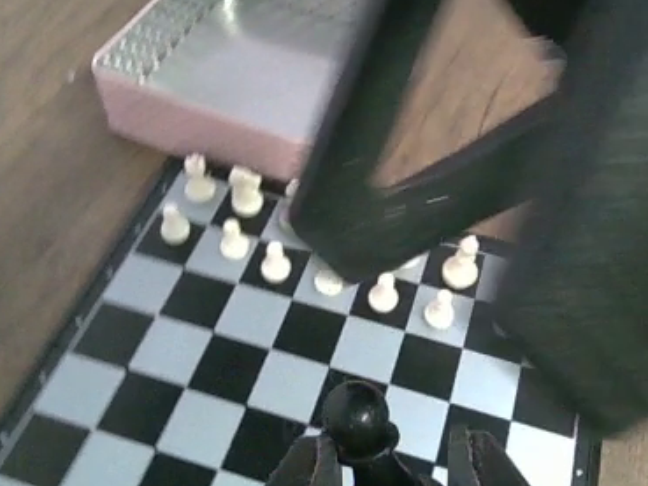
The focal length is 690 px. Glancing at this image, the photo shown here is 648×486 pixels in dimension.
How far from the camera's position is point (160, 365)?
13.91 inches

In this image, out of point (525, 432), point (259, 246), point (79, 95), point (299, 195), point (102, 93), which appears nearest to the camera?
point (299, 195)

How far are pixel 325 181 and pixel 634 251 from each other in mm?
59

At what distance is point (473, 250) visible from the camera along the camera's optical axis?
36.3 cm

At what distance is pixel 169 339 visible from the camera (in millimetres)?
362

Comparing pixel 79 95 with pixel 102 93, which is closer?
pixel 102 93

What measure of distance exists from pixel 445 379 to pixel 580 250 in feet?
1.03

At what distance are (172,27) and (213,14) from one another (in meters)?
0.05

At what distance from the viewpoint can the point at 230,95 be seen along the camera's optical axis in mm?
491

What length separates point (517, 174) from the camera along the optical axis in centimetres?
10.9

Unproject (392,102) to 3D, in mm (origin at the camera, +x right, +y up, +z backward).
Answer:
(10, 21, -100)

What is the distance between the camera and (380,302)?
37.0cm

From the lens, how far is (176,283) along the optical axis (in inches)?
15.05

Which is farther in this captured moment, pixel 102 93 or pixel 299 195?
pixel 102 93

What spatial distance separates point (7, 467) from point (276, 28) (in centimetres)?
35.8

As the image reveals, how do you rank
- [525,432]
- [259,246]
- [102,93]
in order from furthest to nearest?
[102,93] > [259,246] > [525,432]

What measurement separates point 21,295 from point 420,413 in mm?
229

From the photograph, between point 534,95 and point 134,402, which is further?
point 534,95

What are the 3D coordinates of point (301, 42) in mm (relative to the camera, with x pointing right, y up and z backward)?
(-17, 153, -527)

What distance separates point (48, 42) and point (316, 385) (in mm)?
349

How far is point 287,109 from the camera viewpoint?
48.3 centimetres

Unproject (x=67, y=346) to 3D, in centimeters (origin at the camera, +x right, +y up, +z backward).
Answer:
(-12.8, -5.2, -36.0)

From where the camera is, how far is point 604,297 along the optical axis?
44 mm
